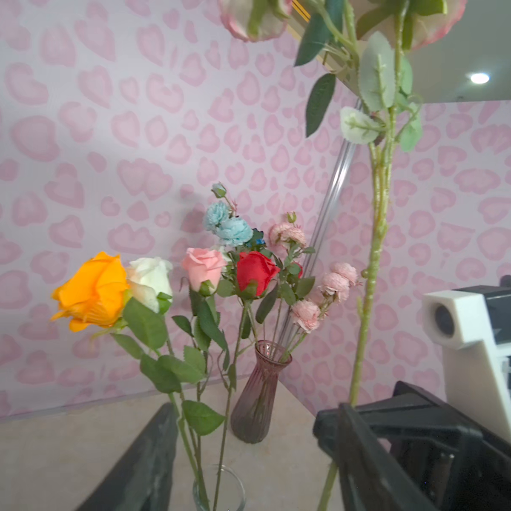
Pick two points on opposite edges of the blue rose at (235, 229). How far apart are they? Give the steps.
Actual size ≈ 6.4 cm
Opposite edges: (221, 241), (246, 222)
Size in pixels = √((246 - 221)² + (241 - 222)²) = 31 px
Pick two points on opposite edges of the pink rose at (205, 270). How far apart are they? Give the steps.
Actual size ≈ 5.2 cm
Opposite edges: (182, 267), (221, 272)
Size in pixels = √((221 - 182)² + (272 - 267)²) = 39 px
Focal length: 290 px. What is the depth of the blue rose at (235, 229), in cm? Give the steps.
Distance = focal length · actual size / size in pixels = 290 · 6.4 / 31 = 59.9 cm
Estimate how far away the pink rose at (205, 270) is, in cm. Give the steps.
Distance = focal length · actual size / size in pixels = 290 · 5.2 / 39 = 38.7 cm
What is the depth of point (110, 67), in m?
0.534
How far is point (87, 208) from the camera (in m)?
0.573
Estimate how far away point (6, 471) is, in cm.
47.7
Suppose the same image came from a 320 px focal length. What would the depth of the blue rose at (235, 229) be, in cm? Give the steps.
Distance = focal length · actual size / size in pixels = 320 · 6.4 / 31 = 66.1 cm
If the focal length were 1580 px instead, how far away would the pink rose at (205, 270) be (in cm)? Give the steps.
Distance = focal length · actual size / size in pixels = 1580 · 5.2 / 39 = 210.7 cm
